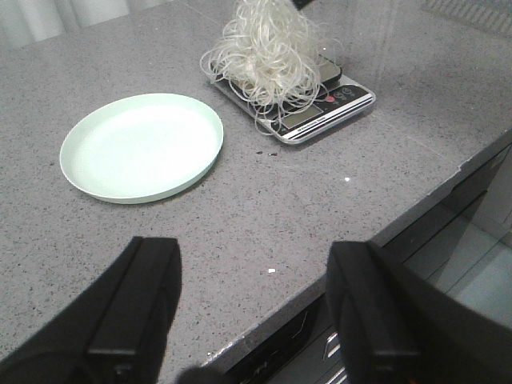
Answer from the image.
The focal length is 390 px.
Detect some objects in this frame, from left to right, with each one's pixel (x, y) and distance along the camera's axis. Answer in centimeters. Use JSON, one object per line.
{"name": "white plate", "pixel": [150, 147], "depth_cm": 46.5}
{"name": "white stringy bundle", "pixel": [268, 54], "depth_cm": 45.6}
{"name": "silver kitchen scale", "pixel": [342, 98], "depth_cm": 49.3}

